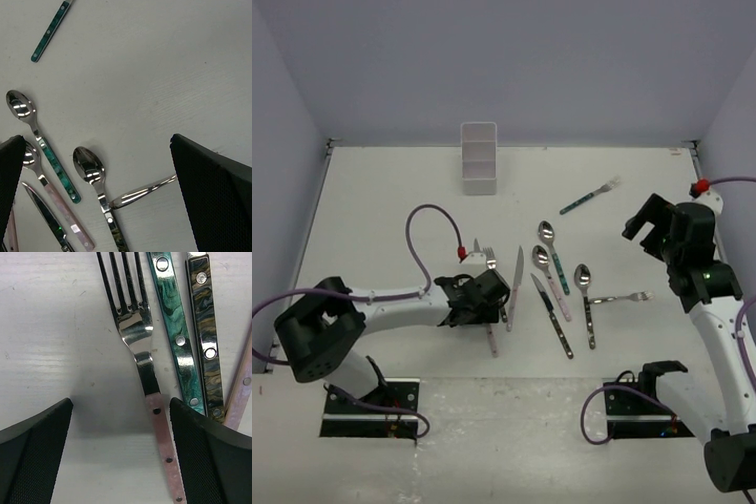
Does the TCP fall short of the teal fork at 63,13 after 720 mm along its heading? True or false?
False

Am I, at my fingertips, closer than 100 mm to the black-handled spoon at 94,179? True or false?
False

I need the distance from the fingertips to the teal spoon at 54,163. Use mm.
The teal spoon at 54,163 is 256 mm away.

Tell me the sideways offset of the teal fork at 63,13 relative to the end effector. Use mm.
Probably 61 mm left.

